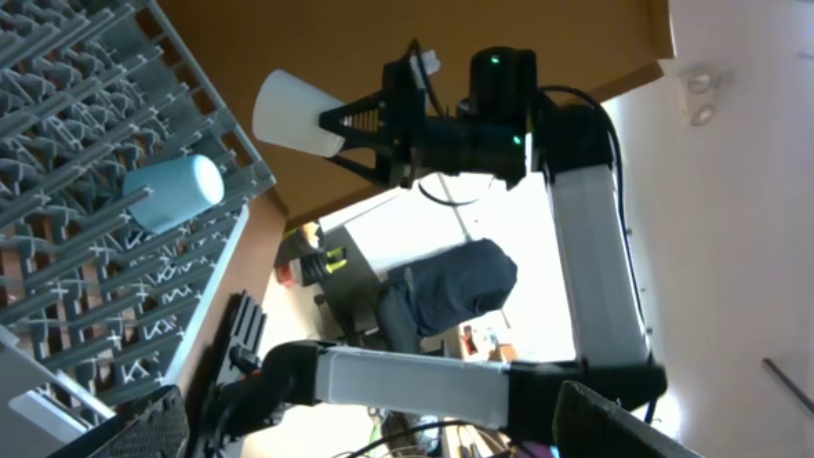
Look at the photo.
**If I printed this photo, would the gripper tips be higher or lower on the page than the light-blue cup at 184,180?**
The gripper tips are lower in the photo.

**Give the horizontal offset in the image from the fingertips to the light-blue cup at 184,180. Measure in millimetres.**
It's 204 mm to the left.

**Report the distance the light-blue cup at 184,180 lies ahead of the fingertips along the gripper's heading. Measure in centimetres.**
39.1 cm more.

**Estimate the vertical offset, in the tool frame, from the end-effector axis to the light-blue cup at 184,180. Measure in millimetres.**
It's 71 mm down.

